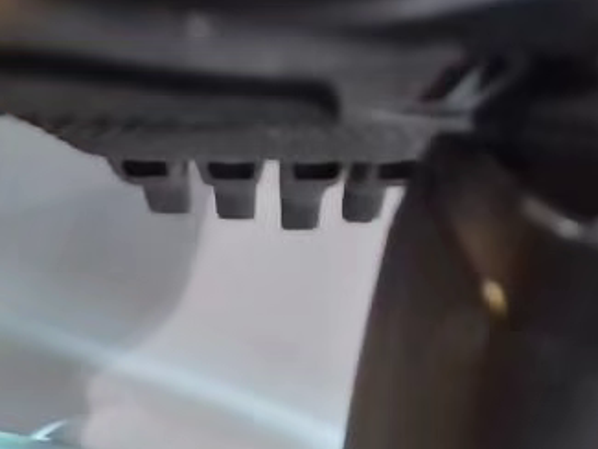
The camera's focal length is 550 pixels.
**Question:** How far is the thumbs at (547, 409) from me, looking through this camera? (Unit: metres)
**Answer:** I'd estimate 0.049 metres.

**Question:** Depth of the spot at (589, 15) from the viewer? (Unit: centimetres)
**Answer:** I'd estimate 5.2 centimetres.

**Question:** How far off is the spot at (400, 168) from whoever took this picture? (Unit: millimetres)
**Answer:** Maybe 87 millimetres.

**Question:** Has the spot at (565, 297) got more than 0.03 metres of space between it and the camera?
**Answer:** yes

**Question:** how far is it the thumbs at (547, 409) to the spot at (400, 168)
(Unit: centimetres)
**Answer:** Close to 4.7 centimetres.

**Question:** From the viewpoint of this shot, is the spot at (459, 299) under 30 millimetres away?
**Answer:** no

